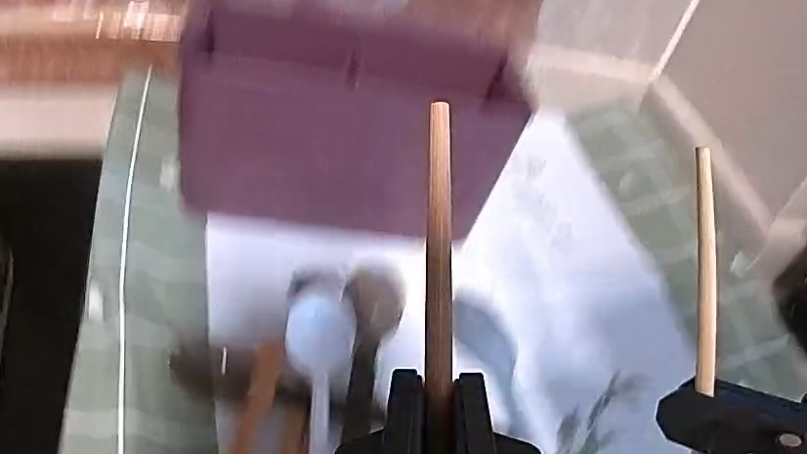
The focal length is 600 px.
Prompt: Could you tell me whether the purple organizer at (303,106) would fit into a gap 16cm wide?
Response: yes

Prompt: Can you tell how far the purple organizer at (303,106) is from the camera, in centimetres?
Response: approximately 28.4cm

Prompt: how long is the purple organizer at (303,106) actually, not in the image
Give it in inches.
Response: approximately 6.9in

